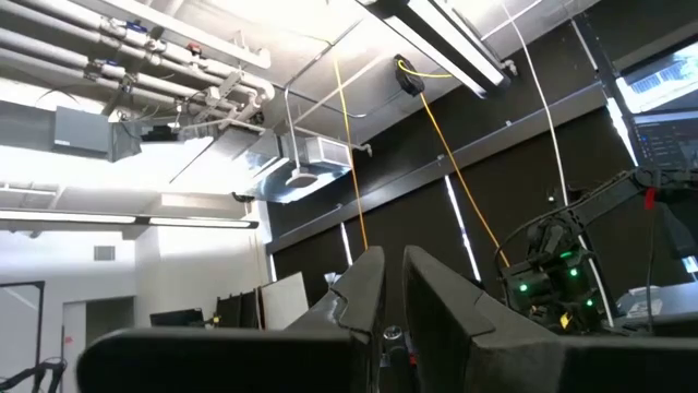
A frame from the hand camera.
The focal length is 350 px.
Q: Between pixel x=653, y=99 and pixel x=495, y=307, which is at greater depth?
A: pixel x=653, y=99
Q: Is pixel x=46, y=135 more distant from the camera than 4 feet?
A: yes
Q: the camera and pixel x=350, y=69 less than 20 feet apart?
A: yes
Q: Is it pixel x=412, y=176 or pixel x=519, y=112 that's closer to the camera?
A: pixel x=519, y=112
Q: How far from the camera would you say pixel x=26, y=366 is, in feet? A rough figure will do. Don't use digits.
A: nine feet
